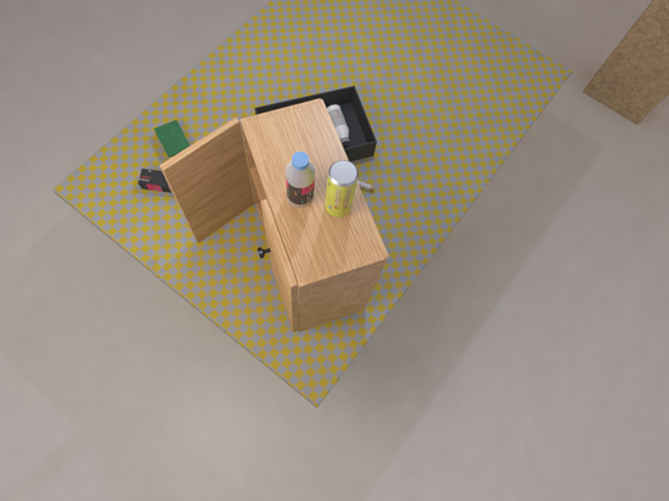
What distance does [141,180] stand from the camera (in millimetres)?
1403

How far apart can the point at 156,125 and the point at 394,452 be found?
1.336 metres

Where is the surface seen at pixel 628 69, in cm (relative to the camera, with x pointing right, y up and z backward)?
(126.0, 77.6, -222.1)

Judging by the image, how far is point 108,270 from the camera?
6.537 ft

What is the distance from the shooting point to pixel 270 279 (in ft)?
4.475

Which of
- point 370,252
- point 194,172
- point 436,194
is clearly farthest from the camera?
point 436,194

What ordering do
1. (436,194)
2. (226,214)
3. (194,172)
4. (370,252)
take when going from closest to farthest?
(370,252)
(194,172)
(226,214)
(436,194)

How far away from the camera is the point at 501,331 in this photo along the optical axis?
6.572ft

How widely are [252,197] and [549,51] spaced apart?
74.59 inches

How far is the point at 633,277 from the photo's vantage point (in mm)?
2120

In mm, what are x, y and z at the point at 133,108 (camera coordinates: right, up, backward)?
(-878, 619, -2262)

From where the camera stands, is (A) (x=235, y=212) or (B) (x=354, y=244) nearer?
(B) (x=354, y=244)

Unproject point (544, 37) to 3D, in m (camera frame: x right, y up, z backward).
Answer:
(1.040, 1.056, -2.561)

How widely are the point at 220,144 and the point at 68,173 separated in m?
1.346

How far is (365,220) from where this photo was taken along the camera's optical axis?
1013 millimetres

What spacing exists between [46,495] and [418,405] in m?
1.288

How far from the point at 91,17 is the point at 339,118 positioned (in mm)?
1646

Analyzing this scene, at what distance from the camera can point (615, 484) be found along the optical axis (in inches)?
71.90

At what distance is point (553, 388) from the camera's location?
193.5 centimetres

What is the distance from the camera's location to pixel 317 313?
47.20 inches

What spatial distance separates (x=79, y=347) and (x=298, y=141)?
1313mm

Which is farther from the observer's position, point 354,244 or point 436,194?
point 436,194

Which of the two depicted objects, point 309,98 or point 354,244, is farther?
point 309,98
